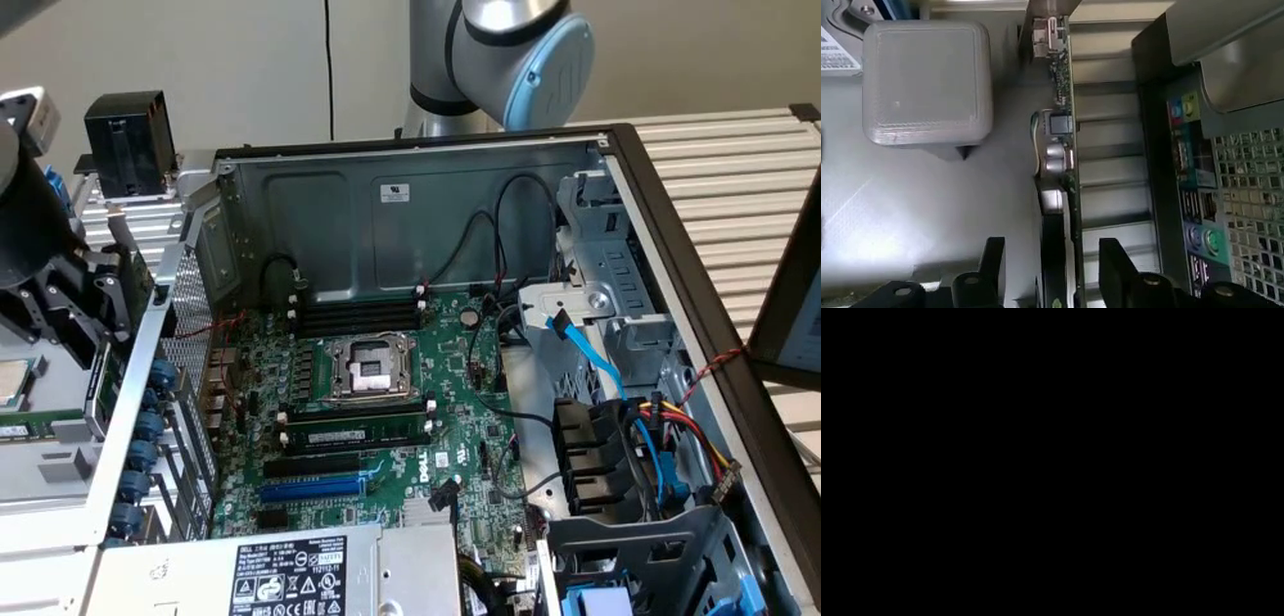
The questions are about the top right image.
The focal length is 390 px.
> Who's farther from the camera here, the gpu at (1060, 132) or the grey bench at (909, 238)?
grey bench
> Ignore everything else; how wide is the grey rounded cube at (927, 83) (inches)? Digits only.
1.1
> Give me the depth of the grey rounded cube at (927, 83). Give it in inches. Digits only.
3.3
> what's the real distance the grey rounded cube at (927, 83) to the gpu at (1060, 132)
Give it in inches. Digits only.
3.0
